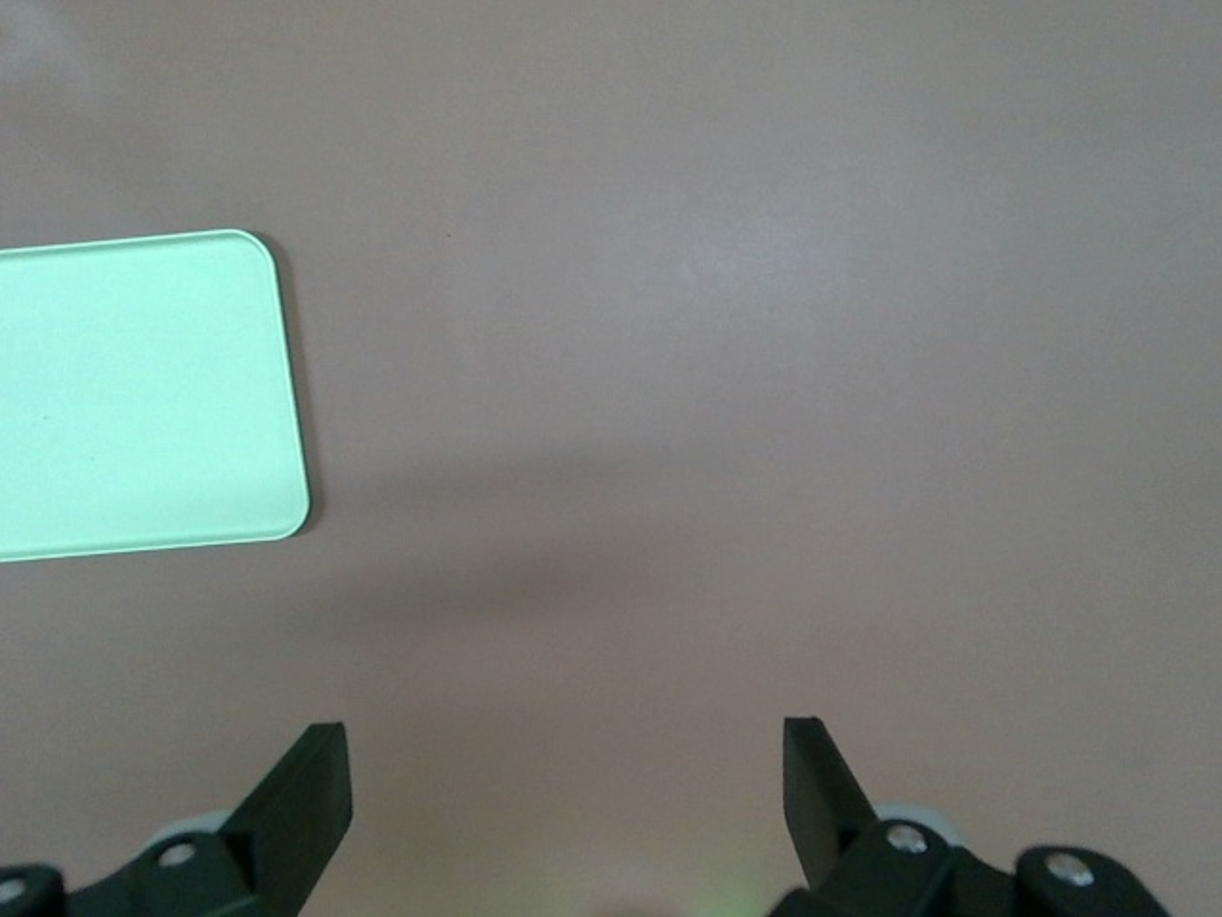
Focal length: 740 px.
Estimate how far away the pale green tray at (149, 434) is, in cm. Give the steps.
Physical size ≈ 26.8 cm
Edges: (131, 239), (156, 547)
Size in pixels = √((156 − 131)² + (547 − 239)²) = 309 px
Depth = focal length × physical size ÷ size in pixels = 740 × 26.8 ÷ 309 = 64.2 cm
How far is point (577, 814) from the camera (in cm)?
69.7
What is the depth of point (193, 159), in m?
0.609
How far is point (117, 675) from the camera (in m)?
0.683
